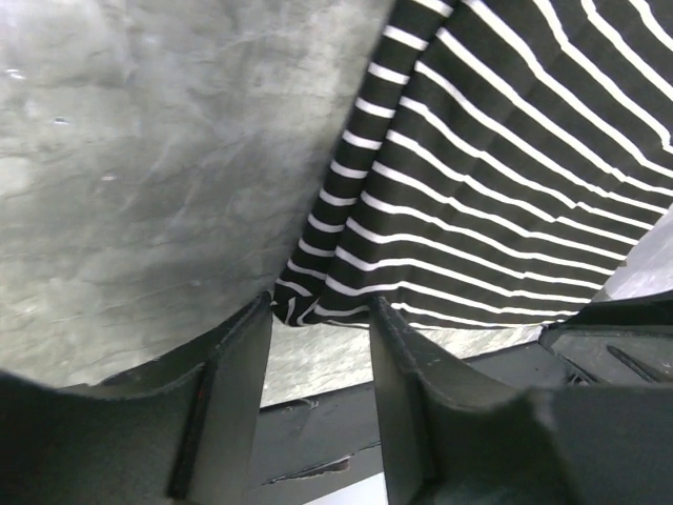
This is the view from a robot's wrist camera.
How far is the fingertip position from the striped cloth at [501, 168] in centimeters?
About 8.1 centimeters from the striped cloth.
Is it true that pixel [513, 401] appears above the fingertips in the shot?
No.
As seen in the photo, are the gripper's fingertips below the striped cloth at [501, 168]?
Yes.
